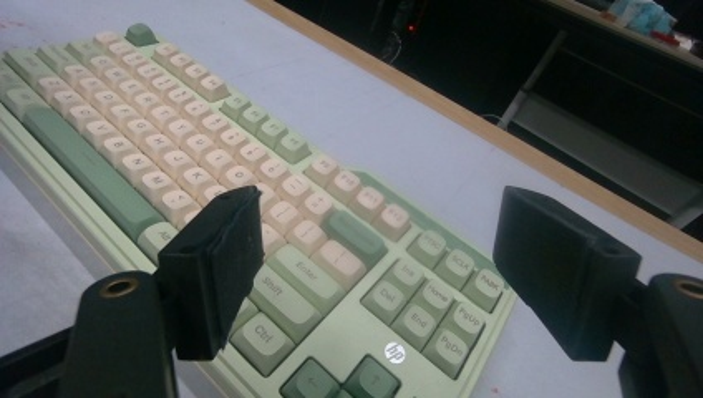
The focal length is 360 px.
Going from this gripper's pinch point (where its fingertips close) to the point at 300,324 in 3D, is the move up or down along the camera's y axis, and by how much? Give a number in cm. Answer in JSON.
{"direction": "down", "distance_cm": 5.0}

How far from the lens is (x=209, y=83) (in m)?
0.27

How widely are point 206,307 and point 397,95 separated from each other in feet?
1.29

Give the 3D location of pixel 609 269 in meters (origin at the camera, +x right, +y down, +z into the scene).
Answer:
(0.049, 0.013, 0.068)

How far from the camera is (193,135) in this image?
0.23m

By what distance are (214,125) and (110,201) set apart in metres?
0.08

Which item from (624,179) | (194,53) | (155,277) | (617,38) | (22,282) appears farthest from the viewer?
(624,179)

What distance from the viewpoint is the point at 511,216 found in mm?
94

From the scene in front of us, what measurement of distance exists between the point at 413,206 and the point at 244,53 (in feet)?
0.91

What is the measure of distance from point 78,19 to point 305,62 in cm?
22.6

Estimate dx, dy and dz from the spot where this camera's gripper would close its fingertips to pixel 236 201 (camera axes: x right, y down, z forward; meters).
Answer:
(-0.036, -0.006, -0.026)

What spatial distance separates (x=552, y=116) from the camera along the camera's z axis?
4.702 feet

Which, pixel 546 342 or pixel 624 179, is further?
pixel 624 179

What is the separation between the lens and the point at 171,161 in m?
0.21

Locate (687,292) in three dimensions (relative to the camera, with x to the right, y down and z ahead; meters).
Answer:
(0.058, 0.016, 0.062)

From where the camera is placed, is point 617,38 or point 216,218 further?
point 617,38

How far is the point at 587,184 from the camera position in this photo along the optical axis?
0.41 meters

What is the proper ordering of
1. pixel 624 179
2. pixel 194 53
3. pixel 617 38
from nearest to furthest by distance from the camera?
1. pixel 194 53
2. pixel 617 38
3. pixel 624 179

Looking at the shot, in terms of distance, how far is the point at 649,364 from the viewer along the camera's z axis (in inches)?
2.39

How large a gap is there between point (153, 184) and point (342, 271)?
0.11 meters

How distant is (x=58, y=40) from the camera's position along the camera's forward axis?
0.32m

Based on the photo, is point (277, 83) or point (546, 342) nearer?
point (546, 342)

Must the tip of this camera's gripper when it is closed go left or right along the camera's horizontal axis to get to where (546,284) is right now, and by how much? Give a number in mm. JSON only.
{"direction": "right", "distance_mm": 36}

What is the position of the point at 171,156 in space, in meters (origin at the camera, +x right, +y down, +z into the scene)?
(-0.106, -0.025, 0.213)

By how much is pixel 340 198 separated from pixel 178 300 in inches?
6.32

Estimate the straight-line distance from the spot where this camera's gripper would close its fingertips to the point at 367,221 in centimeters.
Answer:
10.6

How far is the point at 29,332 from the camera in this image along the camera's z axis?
0.16 meters
